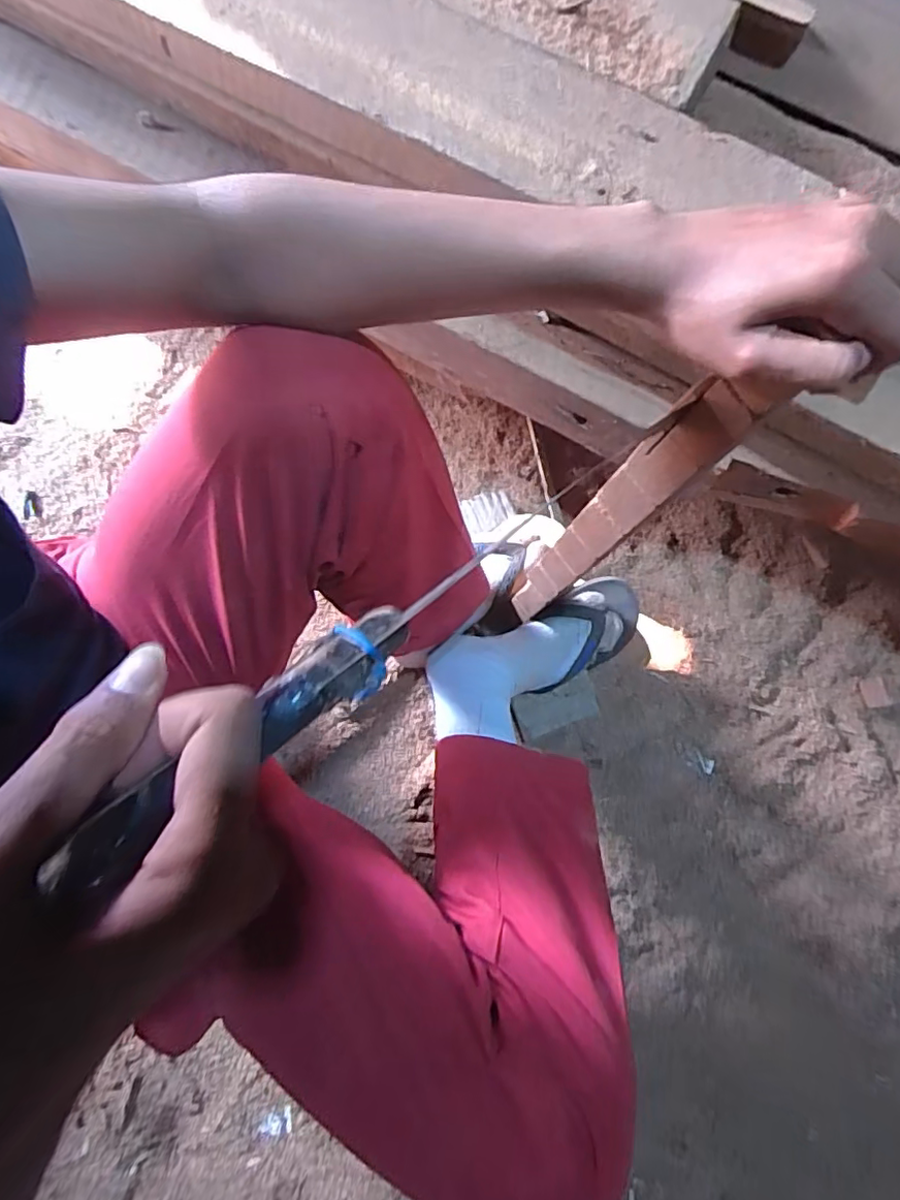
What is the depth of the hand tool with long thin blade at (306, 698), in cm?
21.6
